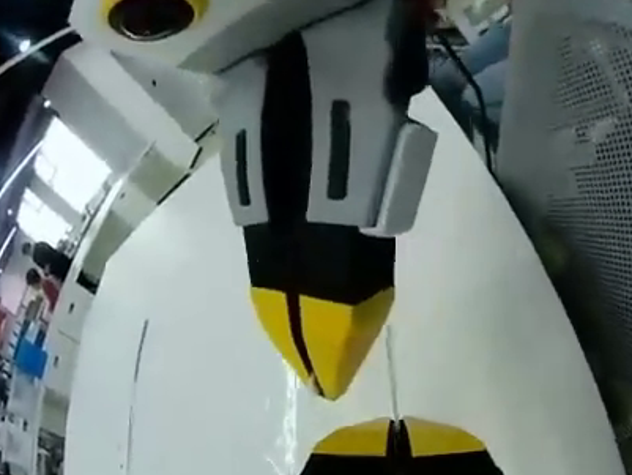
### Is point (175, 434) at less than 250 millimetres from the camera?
No

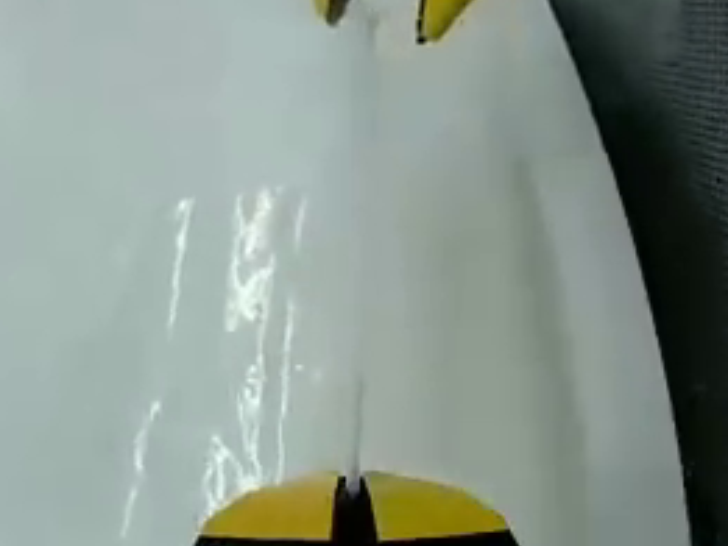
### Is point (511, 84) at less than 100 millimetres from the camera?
No

